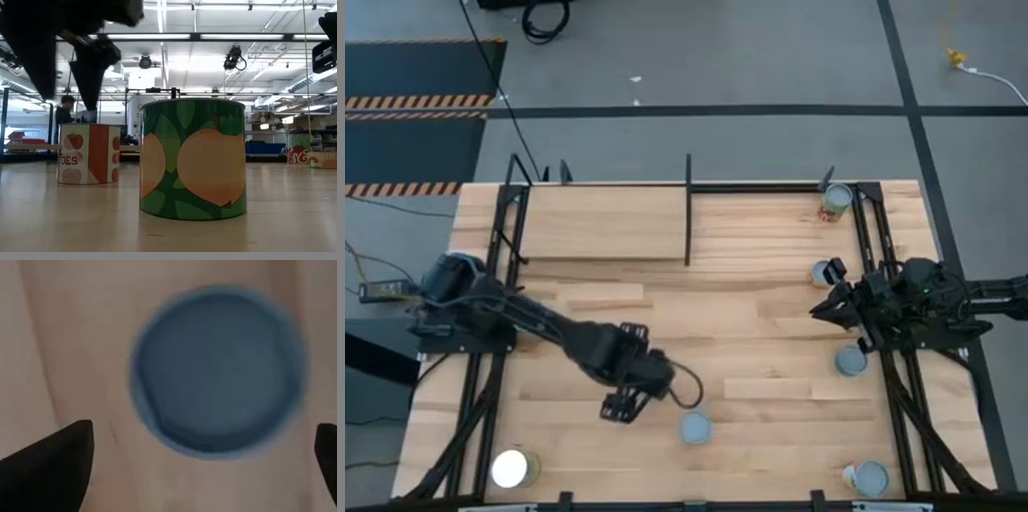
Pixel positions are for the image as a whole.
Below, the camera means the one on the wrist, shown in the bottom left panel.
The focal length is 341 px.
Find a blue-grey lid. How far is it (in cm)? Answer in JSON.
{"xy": [219, 370], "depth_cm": 18.1}
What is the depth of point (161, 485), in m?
0.202
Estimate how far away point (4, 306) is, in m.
0.179
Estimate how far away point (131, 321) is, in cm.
17.8
